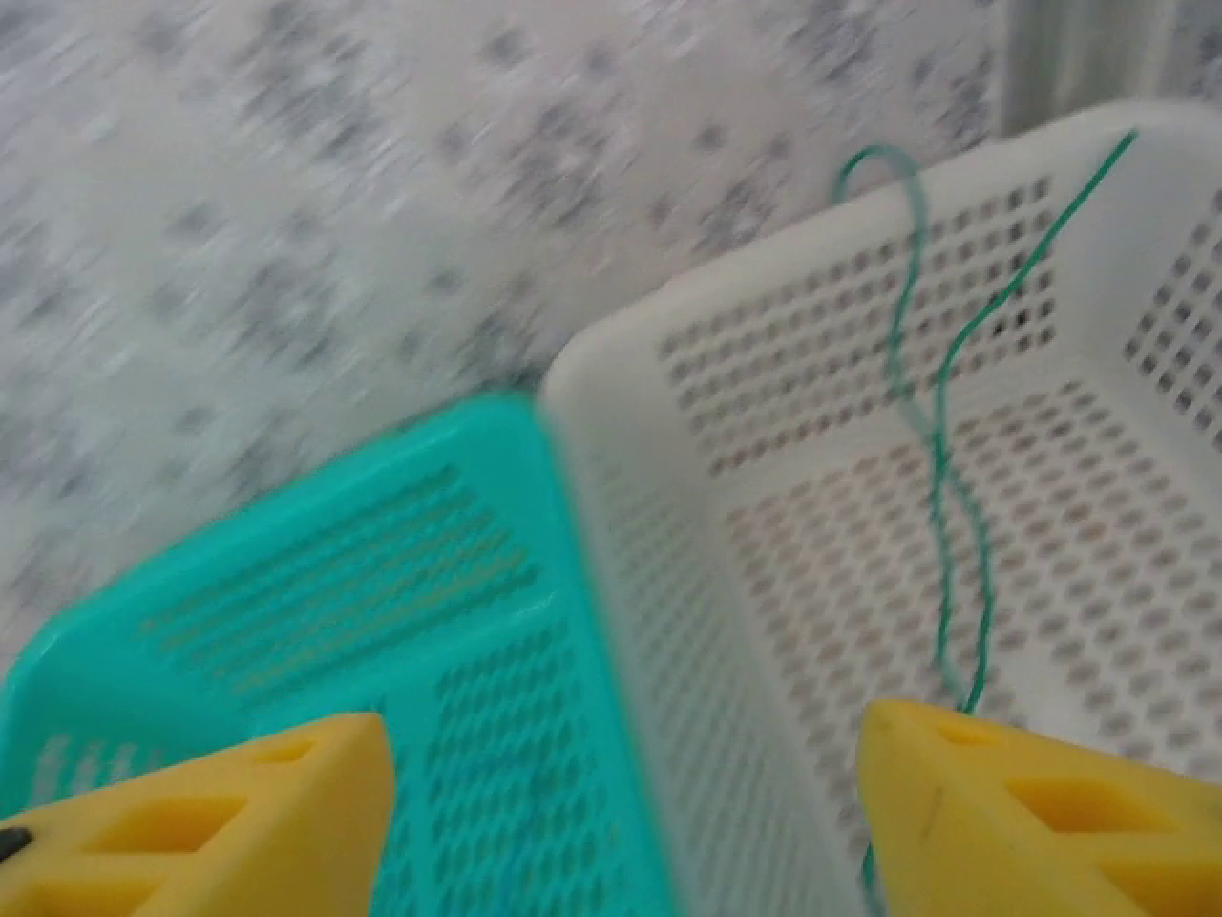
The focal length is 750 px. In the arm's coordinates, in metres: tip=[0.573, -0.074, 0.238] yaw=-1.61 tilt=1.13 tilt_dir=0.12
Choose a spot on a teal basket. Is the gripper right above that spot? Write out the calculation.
Teal basket: pixel (405, 583)
Spot straight below the gripper: below the image
Gap right in the image ≈ -0.157 m
Gap up in the image ≈ 0.134 m
Image right, in the arm's axes = (cos(yaw), sin(yaw)) = (cos(-1.61), sin(-1.61)) = (-0.039, -0.999)
Image up, in the arm's axes = (-sin(yaw), cos(yaw)) = (0.999, -0.039)
Move = gap right * image right + gap up * image up = -0.157 * (-0.039, -0.999) + 0.134 * (0.999, -0.039) = (0.140, 0.152) m
Target = tip + move = (0.573, -0.074) + (0.140, 0.152) = (0.713, 0.078) m
Distance to move = sqrt(0.140^2 + 0.152^2) = 0.207 m
Lined up (within 0.02 m)? 0.207 >= 0.02, so no
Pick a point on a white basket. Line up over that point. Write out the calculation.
White basket: pixel (749, 469)
Spot straight below the gripper: below the image
Gap right in the image ≈ -0.002 m
Gap up in the image ≈ 0.183 m
Image right, in the arm's axes = (cos(yaw), sin(yaw)) = (cos(-1.61), sin(-1.61)) = (-0.039, -0.999)
Image up, in the arm's axes = (-sin(yaw), cos(yaw)) = (0.999, -0.039)
Move = gap right * image right + gap up * image up = -0.002 * (-0.039, -0.999) + 0.183 * (0.999, -0.039) = (0.183, -0.005) m
Target = tip + move = (0.573, -0.074) + (0.183, -0.005) = (0.756, -0.079) m
Distance to move = sqrt(0.183^2 + (-0.005)^2) = 0.183 m
Lined up before the move (within 0.02 m)? 0.183 >= 0.02, so no
